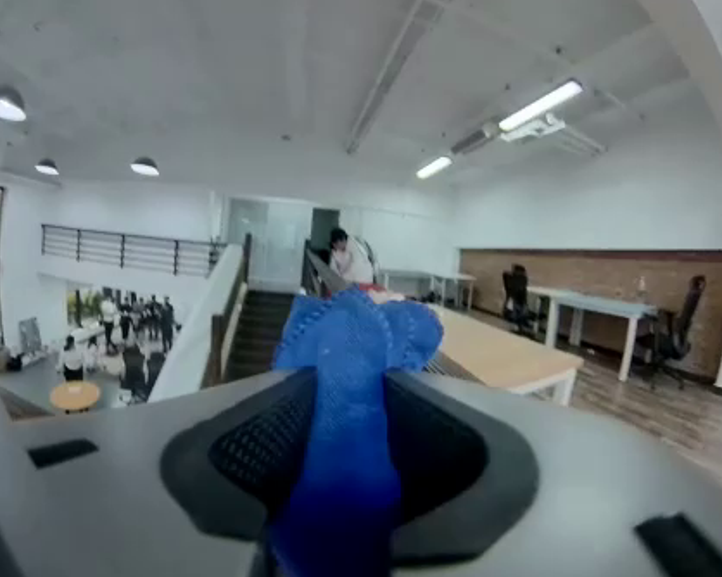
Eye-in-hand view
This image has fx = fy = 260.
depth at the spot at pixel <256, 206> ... 677 centimeters
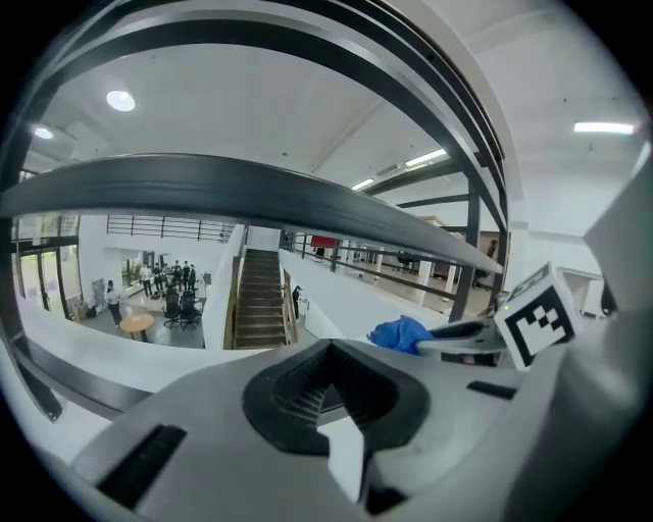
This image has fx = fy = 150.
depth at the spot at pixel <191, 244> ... 430 centimeters
